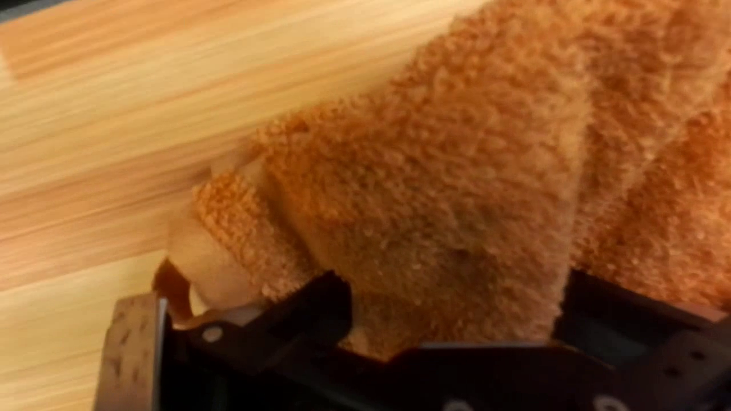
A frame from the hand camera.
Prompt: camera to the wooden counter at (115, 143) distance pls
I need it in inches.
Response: 5.1 in.

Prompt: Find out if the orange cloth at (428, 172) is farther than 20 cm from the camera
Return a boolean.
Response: False

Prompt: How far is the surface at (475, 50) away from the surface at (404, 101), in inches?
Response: 0.9 in.

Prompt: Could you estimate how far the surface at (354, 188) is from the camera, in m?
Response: 0.120 m.

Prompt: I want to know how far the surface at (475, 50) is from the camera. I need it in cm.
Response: 11.2 cm.

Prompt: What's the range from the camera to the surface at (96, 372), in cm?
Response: 15.3 cm.

